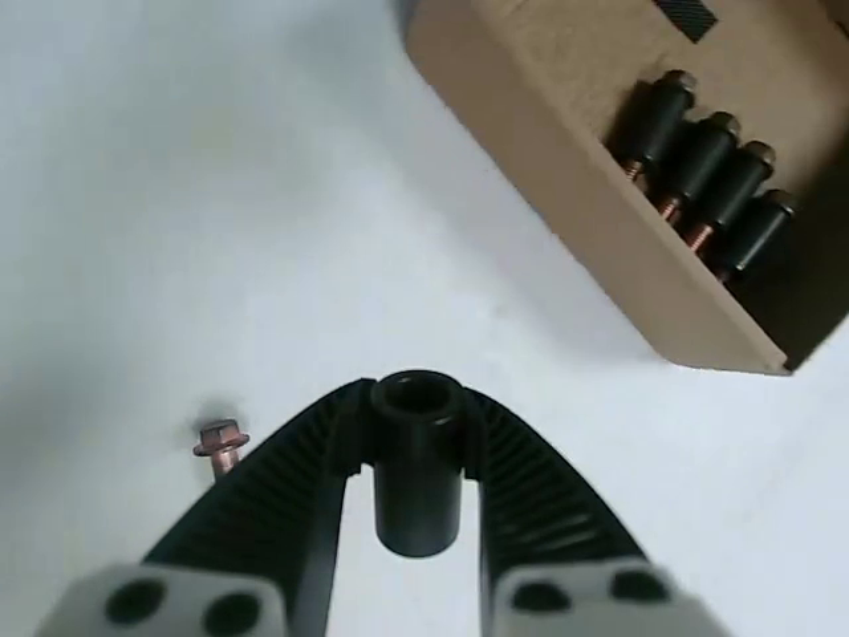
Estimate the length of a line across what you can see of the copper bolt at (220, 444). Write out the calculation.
Actual size ≈ 1.4 cm
Opposite edges: (208, 456), (238, 428)
Apparent size = √((238 - 208)² + (456 - 428)²) = 41 px
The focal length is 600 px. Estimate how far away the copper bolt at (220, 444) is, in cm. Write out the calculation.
Distance from the camera = focal length × actual size / apparent size = 600 × 1.4 / 41 = 20.5 cm
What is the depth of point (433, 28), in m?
0.216
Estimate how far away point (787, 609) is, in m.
0.267
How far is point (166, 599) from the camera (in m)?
0.073
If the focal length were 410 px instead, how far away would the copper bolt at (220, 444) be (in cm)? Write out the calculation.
Distance from the camera = focal length × actual size / apparent size = 410 × 1.4 / 41 = 14.0 cm
